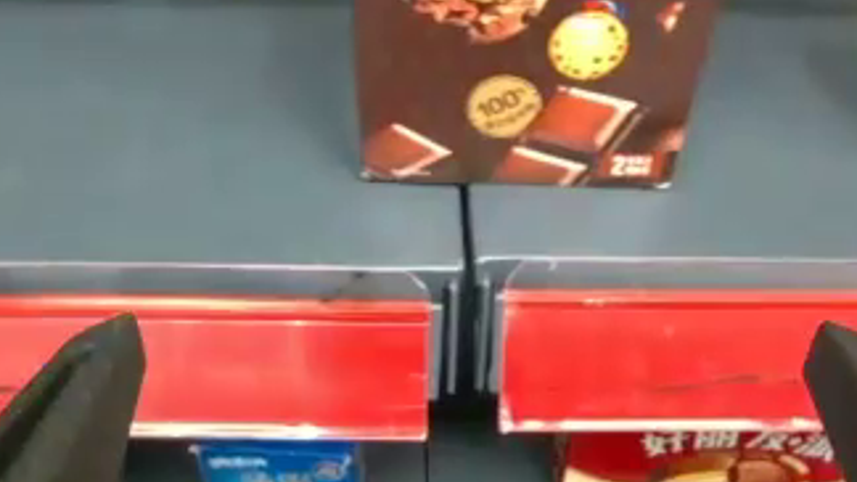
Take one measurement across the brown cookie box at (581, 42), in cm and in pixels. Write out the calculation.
Actual size ~ 8.9 cm
Endpoints: (358, 42), (707, 42)
Size in the image = 707 - 358 = 349 px
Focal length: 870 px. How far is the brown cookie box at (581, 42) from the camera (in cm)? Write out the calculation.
Depth = focal length * actual size / size in the image = 870 * 8.9 / 349 = 22.2 cm
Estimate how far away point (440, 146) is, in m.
0.247
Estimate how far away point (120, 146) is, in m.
0.267
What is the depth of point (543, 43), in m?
0.222
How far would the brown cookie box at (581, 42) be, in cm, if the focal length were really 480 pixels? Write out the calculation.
Depth = focal length * actual size / size in the image = 480 * 8.9 / 349 = 12.2 cm
